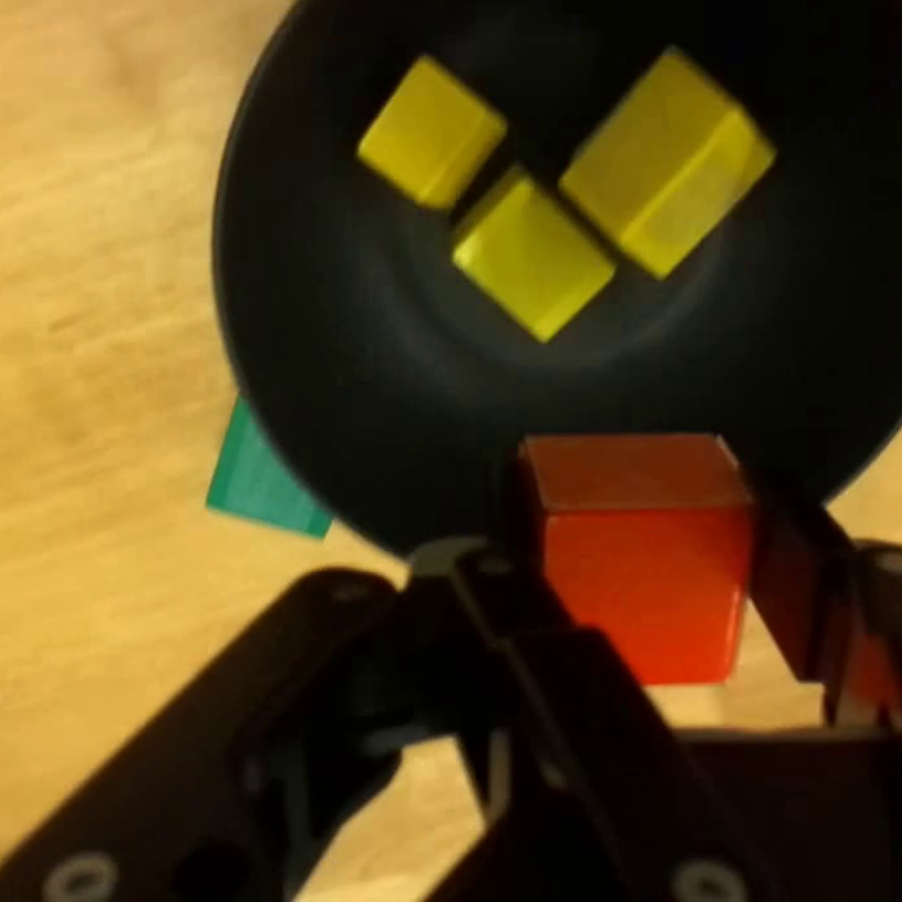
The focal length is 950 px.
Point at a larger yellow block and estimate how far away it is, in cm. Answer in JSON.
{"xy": [663, 167], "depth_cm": 22.7}
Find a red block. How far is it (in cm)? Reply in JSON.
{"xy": [651, 598], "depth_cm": 15.3}
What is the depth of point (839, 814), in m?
0.09
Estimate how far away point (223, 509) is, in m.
0.28
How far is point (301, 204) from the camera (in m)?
0.24
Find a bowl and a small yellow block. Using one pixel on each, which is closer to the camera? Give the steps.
Bowl: at (373, 373), depth ≈ 26.8 cm
Small yellow block: at (431, 133), depth ≈ 22.9 cm
Depths: 22.9 < 26.8
Closer: small yellow block
